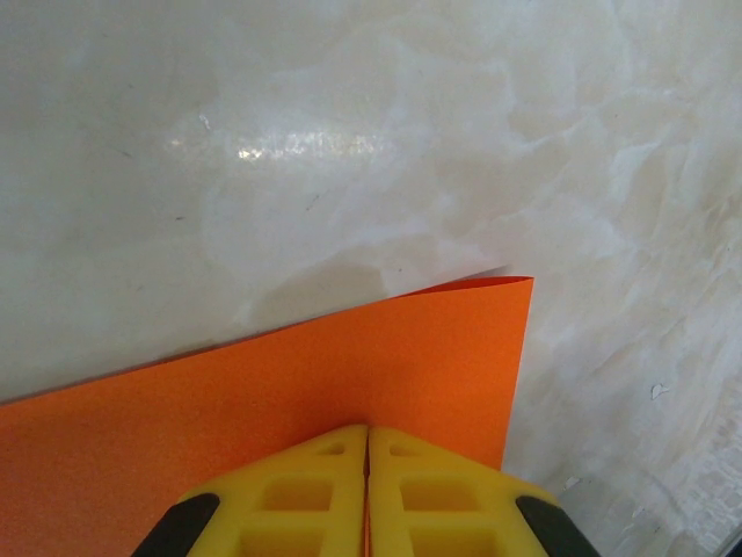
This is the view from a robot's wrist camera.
Q1. Is the orange sheet at (99, 455) positioned less than 0.02 m from the arm's fingertips?
(A) No
(B) Yes
A1. (A) No

